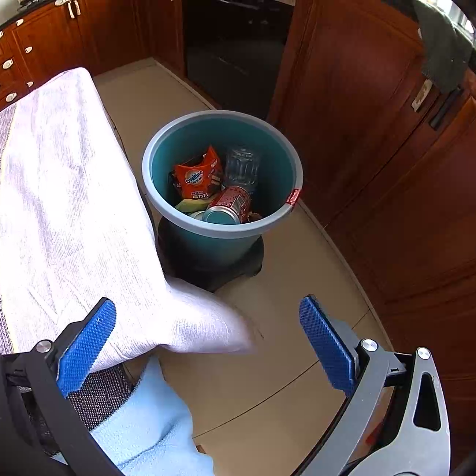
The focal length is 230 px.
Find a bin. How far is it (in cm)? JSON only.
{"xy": [191, 134], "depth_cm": 36.0}
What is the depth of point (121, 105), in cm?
98.4
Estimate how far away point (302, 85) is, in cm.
43.3
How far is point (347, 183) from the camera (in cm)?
48.5
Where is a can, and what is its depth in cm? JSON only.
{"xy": [230, 207], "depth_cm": 30.9}
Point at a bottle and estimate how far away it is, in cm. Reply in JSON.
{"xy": [242, 162], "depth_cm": 36.5}
